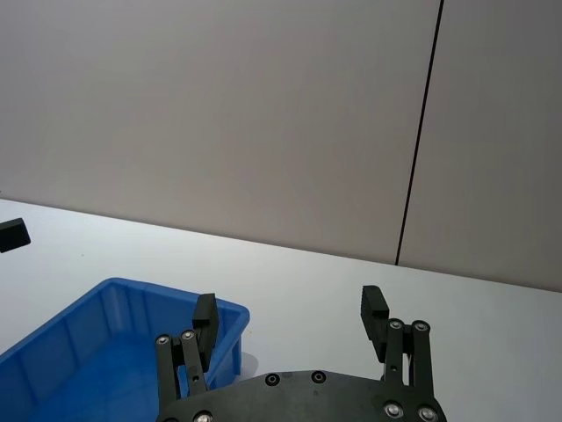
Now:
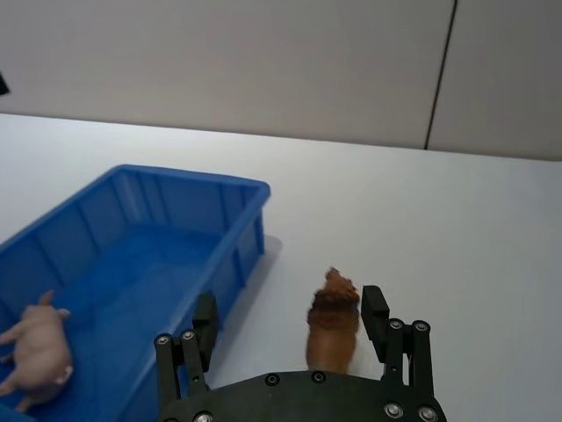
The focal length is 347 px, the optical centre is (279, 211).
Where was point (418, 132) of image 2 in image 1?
[390, 247]
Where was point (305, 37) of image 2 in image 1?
[289, 162]
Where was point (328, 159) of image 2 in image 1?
[307, 270]
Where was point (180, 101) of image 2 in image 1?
[173, 204]
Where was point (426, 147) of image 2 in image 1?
[397, 262]
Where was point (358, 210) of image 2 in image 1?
[332, 328]
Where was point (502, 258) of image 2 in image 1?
[464, 389]
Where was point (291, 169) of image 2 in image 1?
[271, 279]
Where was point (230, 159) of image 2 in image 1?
[215, 265]
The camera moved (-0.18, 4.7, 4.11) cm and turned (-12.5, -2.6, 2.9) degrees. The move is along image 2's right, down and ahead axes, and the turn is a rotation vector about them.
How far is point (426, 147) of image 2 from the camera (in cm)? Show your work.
Match in image 1: (397, 262)
Lens distortion: small
Without the rotation = (397, 262) rotated by (12.5, 2.6, -2.9) degrees = (415, 180)
Parallax in y = 180 - 147 = 33 px
Pixels from centre = 180 - 211 = -31 px
Depth = (focal length × move down - pixels from centre × move ahead) / parallax = (347 × 4.7 - (-31) × 4.11) / 33 = (1630.9 - (-127.41)) / 33 = 1758.31 / 33 = 53.3 cm
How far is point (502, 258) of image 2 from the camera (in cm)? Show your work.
Match in image 1: (464, 389)
Lens distortion: small
Without the rotation = (464, 389) rotated by (12.5, 2.6, -2.9) degrees = (476, 296)
Parallax in y = 296 - 258 = 38 px
Pixels from centre = 296 - 211 = 85 px
Depth = (focal length × move down - pixels from centre × move ahead) / parallax = (347 × 4.7 - 85 × 4.11) / 38 = (1630.9 - 349.35) / 38 = 1281.55 / 38 = 33.7 cm
